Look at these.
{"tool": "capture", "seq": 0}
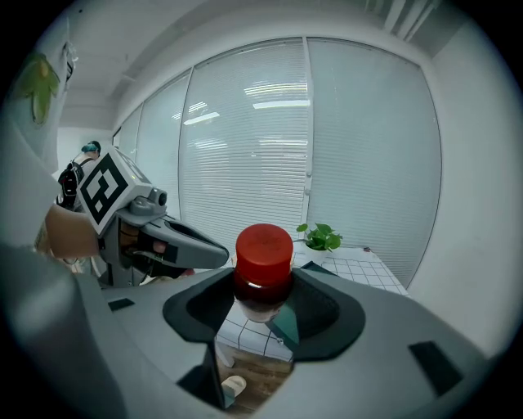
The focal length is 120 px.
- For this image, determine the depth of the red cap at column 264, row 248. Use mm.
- 77 mm
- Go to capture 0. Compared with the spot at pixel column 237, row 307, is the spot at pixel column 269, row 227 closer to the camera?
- yes
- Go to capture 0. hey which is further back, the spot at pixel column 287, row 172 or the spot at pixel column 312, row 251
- the spot at pixel column 287, row 172
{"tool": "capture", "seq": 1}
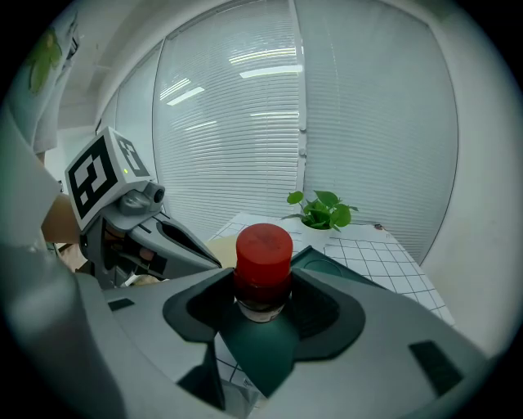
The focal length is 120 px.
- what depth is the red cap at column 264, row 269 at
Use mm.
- 71 mm
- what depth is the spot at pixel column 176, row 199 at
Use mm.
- 863 mm
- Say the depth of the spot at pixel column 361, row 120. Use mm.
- 387 mm
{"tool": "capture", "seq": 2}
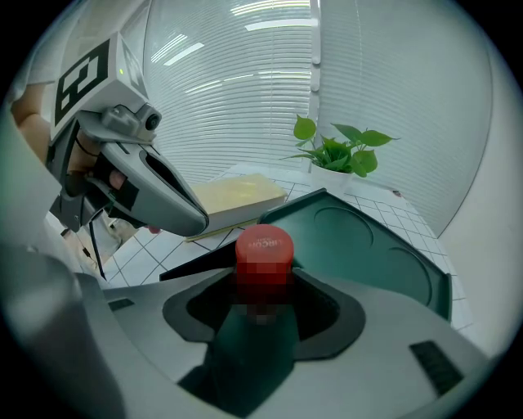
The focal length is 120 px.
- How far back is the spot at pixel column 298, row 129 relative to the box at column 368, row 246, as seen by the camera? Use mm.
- 121 mm
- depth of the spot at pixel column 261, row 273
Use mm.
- 82 mm
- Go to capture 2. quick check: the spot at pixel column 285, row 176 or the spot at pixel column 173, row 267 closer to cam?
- the spot at pixel column 173, row 267
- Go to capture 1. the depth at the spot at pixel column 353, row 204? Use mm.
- 533 mm
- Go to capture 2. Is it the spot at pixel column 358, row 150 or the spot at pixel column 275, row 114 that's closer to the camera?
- the spot at pixel column 358, row 150
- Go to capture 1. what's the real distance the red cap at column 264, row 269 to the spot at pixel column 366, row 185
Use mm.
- 662 mm
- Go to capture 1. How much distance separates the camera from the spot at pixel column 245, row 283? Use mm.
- 84 mm
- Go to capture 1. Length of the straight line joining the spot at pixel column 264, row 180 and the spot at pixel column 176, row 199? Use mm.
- 733 mm
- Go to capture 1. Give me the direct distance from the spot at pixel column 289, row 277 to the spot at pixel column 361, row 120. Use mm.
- 685 mm
